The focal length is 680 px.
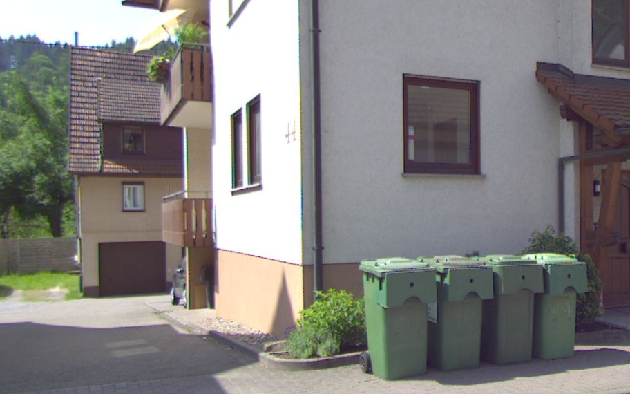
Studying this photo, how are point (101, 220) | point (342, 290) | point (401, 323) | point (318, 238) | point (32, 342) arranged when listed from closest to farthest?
point (401, 323)
point (342, 290)
point (318, 238)
point (32, 342)
point (101, 220)

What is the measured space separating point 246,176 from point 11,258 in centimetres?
3042

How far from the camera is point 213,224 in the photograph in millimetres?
13792

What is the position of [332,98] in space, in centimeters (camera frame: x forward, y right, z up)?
(841, 23, 115)

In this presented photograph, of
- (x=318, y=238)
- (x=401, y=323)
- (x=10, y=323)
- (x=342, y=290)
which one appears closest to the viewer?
(x=401, y=323)

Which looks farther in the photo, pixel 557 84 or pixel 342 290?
pixel 557 84

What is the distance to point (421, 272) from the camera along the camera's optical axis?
6250 mm

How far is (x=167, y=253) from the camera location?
113 feet

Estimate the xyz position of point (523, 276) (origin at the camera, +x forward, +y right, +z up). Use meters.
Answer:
(6.60, 2.09, -0.77)

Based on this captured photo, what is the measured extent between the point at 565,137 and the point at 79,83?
100ft

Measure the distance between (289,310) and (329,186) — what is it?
5.05 ft

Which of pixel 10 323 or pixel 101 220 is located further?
pixel 101 220

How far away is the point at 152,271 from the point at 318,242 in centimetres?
2752

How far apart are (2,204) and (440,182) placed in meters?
39.3

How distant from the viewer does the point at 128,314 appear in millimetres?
16069

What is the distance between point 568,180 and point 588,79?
1.41 metres

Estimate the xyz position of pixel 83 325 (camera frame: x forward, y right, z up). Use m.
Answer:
(13.34, -4.07, -2.25)

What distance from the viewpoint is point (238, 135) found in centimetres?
1133

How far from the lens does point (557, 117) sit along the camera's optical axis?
30.6 ft

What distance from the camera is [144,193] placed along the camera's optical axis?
34204 mm

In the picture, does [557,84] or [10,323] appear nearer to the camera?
[557,84]

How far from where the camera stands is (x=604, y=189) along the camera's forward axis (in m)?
8.55

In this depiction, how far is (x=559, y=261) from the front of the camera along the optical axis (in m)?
6.78
